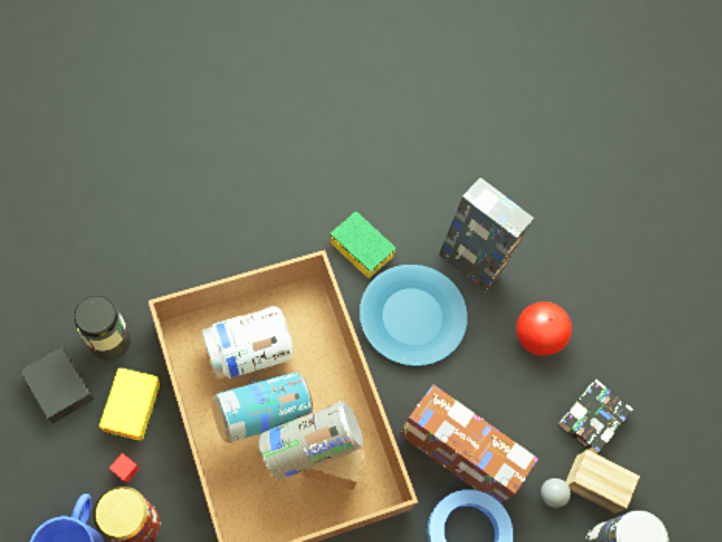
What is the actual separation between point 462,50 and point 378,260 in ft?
1.44

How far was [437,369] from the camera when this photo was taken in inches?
49.06

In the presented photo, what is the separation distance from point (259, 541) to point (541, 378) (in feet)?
1.55

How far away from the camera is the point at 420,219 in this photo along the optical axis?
4.415 feet

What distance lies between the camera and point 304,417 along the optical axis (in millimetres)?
1078

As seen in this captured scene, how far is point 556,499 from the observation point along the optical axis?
3.763ft

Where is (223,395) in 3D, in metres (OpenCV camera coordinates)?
(-0.177, 0.161, 1.079)

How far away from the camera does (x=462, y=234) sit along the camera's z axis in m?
1.23

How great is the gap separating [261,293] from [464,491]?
0.41m

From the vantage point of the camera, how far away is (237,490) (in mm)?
1145

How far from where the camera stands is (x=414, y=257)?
1.32 m

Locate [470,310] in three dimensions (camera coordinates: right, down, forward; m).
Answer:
(0.165, 0.060, 1.289)

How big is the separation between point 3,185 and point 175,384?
45.6cm

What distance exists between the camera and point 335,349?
1.24 meters

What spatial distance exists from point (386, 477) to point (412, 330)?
22.5 centimetres

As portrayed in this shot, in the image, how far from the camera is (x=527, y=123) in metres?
1.44

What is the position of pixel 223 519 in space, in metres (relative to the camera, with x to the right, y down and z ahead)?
(-0.187, 0.339, 1.127)
